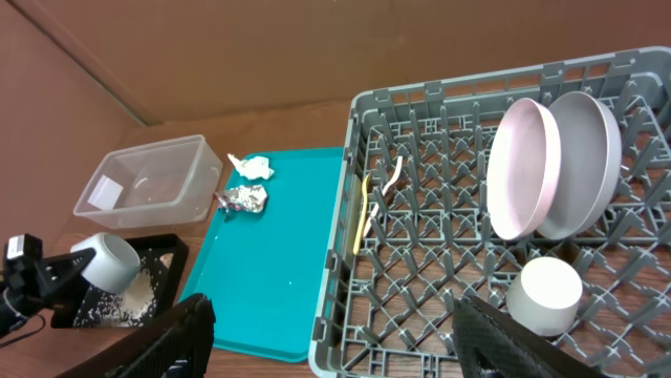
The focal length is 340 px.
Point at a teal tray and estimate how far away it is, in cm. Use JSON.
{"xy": [257, 269], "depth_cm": 63.4}
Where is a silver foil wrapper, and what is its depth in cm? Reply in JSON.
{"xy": [243, 198], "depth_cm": 70.6}
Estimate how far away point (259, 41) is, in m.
0.74
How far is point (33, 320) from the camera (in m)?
0.76
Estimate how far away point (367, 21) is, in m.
0.65
